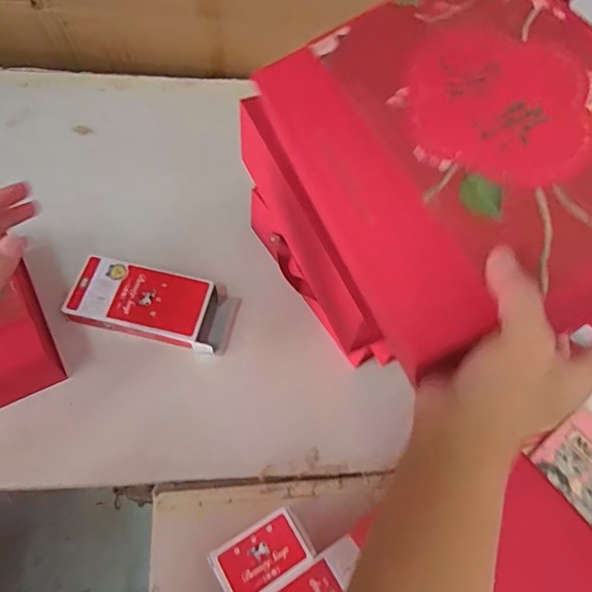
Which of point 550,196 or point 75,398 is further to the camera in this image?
point 75,398

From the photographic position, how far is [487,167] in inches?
11.82

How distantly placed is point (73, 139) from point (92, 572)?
956 millimetres

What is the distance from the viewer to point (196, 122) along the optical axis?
31.08 inches

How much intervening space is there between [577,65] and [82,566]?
1313mm

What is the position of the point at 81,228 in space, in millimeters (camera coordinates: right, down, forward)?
(-325, -103, 746)

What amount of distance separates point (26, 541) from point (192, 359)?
2.778 ft

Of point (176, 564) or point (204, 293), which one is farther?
point (204, 293)

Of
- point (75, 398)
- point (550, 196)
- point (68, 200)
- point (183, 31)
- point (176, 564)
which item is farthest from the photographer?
point (183, 31)

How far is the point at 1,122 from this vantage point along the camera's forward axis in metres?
0.797

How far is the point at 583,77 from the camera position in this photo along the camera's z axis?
0.303 meters

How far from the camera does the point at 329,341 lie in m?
0.673

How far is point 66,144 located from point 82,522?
891 millimetres

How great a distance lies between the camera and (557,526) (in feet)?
1.703

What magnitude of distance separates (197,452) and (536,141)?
47.9 cm

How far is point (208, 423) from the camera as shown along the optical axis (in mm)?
609

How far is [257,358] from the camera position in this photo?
654 mm

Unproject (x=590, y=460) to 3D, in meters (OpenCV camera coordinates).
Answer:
(0.333, 0.186, 0.557)

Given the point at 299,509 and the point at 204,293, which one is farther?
the point at 204,293

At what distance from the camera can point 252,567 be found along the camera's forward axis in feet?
1.572

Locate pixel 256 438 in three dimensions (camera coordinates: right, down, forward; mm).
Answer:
(-49, 176, 607)

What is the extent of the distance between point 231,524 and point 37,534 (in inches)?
33.75

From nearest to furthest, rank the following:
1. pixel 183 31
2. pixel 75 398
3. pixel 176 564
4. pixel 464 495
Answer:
pixel 464 495, pixel 176 564, pixel 75 398, pixel 183 31
